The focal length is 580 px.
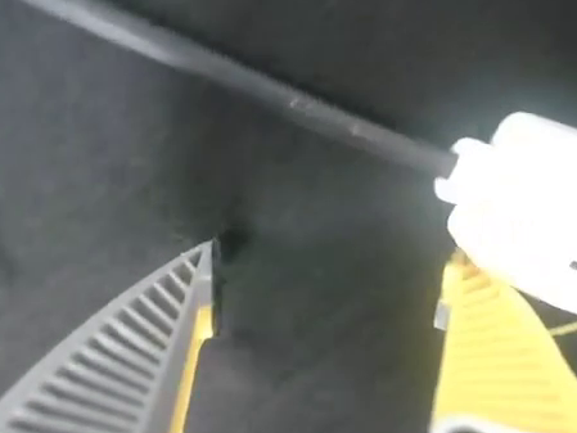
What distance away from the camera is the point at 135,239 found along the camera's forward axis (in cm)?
12.7

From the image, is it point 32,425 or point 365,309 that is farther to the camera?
point 365,309

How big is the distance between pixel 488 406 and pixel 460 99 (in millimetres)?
57

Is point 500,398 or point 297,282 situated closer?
point 500,398

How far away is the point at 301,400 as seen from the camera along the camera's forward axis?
0.154 metres

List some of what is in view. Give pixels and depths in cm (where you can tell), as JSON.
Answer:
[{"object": "white outlet socket", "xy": [576, 243], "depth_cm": 11.4}, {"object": "black cable", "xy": [166, 44]}]

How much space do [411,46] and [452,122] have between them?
0.059 ft

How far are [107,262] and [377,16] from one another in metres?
0.077

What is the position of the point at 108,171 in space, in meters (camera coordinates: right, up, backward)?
(-0.037, 0.009, -0.118)

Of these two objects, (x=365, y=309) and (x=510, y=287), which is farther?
(x=365, y=309)

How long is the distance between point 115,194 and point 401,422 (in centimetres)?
9.6

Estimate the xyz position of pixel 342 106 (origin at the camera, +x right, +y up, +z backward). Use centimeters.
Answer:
(1.1, 2.2, -11.3)

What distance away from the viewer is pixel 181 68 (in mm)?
108

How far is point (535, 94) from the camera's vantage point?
0.372 ft

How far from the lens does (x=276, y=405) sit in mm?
155

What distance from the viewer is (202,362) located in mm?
146

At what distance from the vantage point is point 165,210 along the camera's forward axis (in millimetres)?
124

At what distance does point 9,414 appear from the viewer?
3.22 inches
